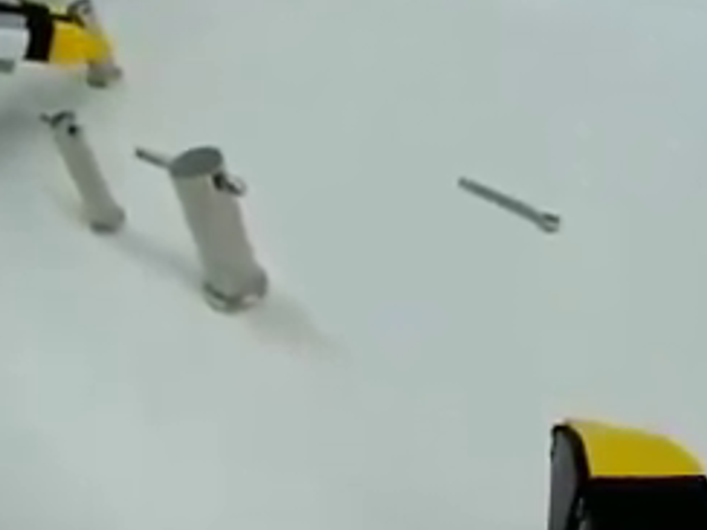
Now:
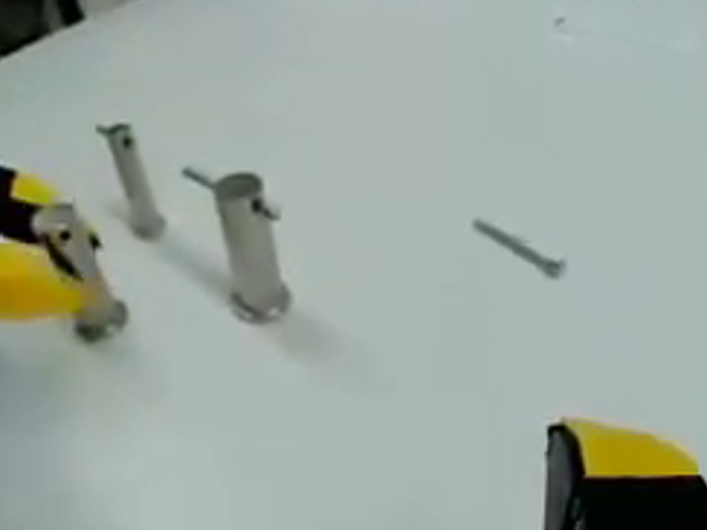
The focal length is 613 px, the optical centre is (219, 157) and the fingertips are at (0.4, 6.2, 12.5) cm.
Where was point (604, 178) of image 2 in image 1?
[585, 124]
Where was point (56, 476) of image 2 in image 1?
[37, 469]
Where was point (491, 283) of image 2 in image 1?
[481, 244]
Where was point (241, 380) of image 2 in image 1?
[220, 369]
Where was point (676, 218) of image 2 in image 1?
[665, 160]
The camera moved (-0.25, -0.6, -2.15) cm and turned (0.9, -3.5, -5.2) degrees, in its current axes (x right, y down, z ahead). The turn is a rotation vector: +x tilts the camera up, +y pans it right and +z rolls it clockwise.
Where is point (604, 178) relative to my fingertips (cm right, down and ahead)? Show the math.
In image 1: (585, 124)
Lens distortion: too large to triangulate
Depth by eye: about 28.5 cm
Right of the camera: about 20.8 cm
Down from the camera: about 1.1 cm
From the fingertips = (right, down, depth) - fingertips = (20.8, 1.1, 28.5) - (0.4, 6.2, 12.5) = (20.4, -5.1, 16.0) cm
Would closing now pinch that exact spot? no
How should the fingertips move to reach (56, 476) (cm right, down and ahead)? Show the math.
In image 1: (37, 469)
Lens distortion: too large to triangulate
Depth by eye: about 20.7 cm
Right of the camera: about -6.3 cm
Down from the camera: about 12.3 cm
From the fingertips = (right, down, depth) - fingertips = (-6.3, 12.3, 20.7) - (0.4, 6.2, 12.5) = (-6.7, 6.1, 8.2) cm
Would closing now pinch that exact spot? no
